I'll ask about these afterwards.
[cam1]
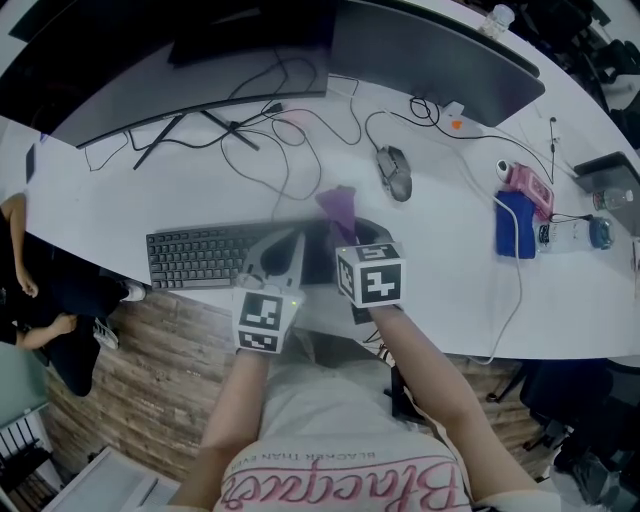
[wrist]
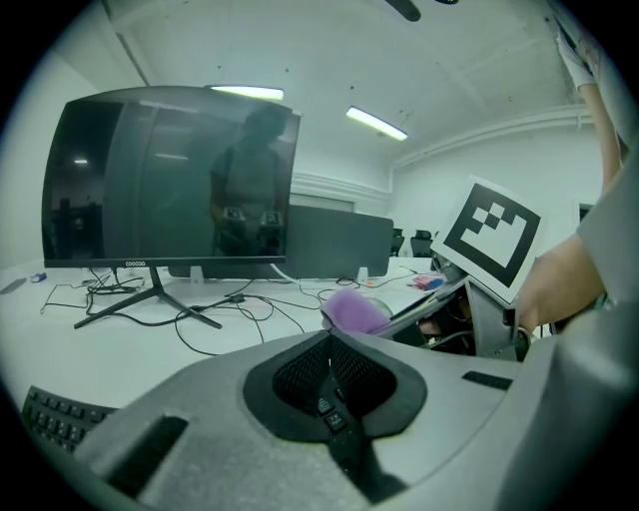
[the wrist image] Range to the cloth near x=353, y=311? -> Approximately 16.2 cm.
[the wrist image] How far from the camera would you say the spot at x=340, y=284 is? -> Approximately 50.2 cm.
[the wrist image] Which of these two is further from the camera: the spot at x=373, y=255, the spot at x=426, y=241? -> The spot at x=426, y=241.
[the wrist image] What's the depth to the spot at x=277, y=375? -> Approximately 5.5 cm.
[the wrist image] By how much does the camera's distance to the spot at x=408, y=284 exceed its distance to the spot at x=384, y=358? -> Approximately 48.6 cm.
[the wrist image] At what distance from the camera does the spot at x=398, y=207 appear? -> Approximately 326.9 cm.
